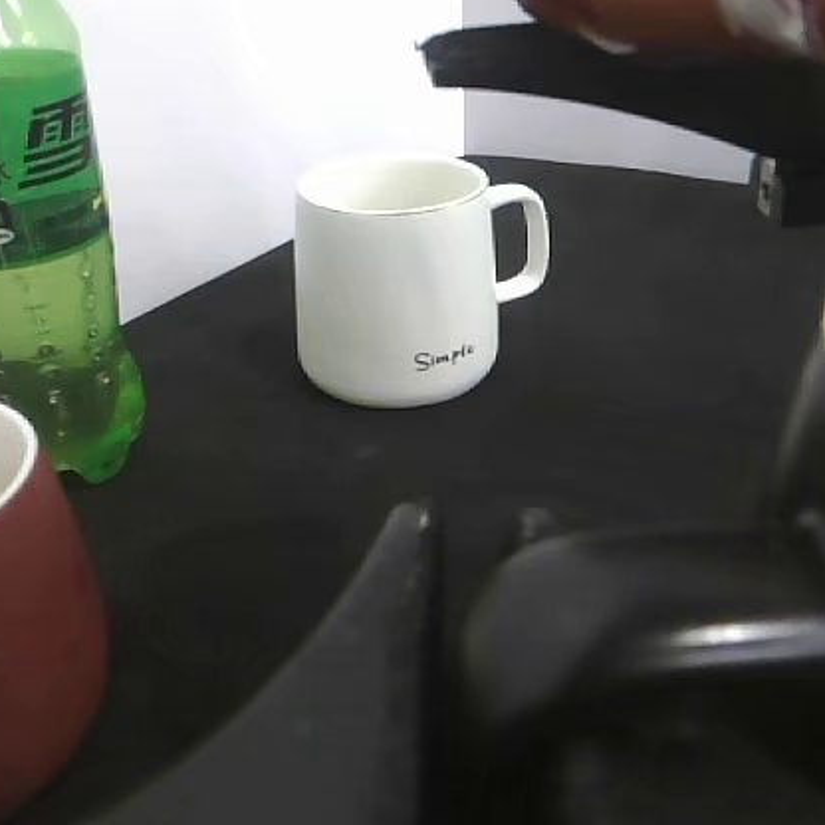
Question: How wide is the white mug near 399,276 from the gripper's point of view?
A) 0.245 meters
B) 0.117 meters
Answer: B) 0.117 meters

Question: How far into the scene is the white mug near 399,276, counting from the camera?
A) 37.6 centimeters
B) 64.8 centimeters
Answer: A) 37.6 centimeters

